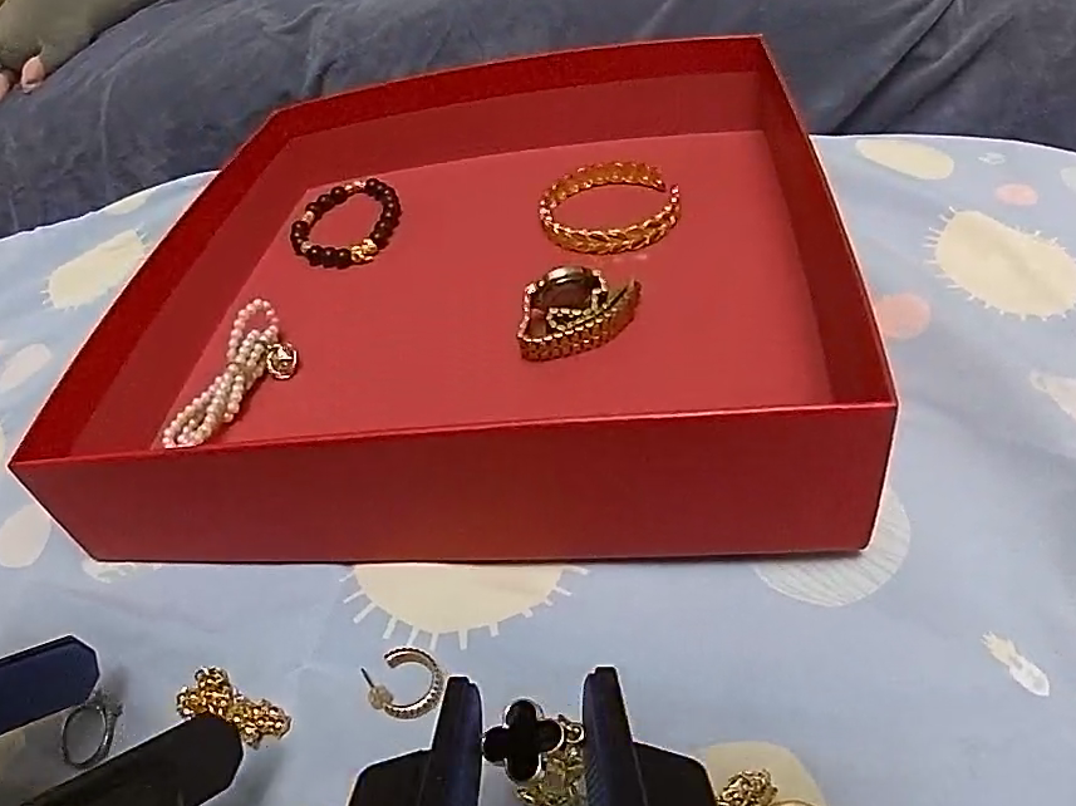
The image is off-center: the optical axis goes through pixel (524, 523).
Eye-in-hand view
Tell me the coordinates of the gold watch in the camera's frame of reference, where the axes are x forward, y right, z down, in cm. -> 24.2, 1.5, -5.8
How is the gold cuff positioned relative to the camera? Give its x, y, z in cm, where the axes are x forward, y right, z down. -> 29.8, 3.3, -11.6
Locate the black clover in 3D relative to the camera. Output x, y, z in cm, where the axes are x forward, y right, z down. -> 12.7, 0.0, 4.0
